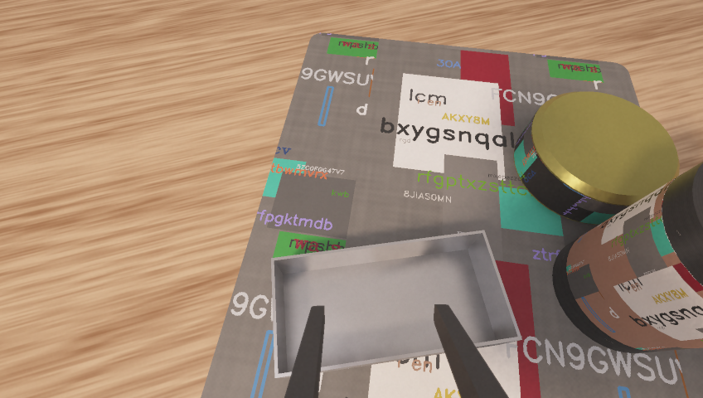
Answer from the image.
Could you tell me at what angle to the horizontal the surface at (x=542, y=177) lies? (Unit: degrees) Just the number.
90
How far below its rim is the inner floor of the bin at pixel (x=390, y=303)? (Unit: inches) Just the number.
1
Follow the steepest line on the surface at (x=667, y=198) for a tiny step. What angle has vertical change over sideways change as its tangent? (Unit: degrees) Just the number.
90
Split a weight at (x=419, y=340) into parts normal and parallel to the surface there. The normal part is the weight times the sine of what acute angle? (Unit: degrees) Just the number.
90
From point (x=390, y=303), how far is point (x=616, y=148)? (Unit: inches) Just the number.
6
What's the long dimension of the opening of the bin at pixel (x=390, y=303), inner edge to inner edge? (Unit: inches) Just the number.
4
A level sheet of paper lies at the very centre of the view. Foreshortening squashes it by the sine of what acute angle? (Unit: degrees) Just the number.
62
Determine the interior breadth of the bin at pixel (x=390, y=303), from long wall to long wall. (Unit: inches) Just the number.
2
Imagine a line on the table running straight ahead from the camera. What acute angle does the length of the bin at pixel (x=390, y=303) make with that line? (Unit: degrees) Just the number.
82
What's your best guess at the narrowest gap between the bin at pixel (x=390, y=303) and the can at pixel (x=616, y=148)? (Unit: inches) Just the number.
2
